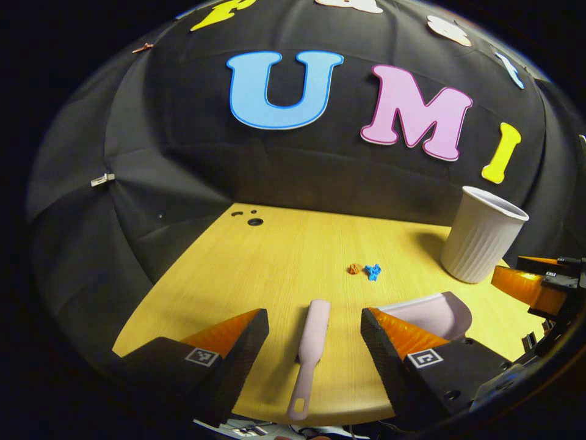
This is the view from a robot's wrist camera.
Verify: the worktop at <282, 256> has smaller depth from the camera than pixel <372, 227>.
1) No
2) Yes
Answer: 2) Yes
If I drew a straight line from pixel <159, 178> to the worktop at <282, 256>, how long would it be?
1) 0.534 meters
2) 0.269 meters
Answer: 1) 0.534 meters
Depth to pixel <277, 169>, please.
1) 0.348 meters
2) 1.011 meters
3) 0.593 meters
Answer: 3) 0.593 meters
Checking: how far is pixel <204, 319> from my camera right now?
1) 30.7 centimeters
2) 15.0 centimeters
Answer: 1) 30.7 centimeters
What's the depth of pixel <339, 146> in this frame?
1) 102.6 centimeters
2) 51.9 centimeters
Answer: 2) 51.9 centimeters
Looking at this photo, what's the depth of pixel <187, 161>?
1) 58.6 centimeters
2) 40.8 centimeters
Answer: 1) 58.6 centimeters
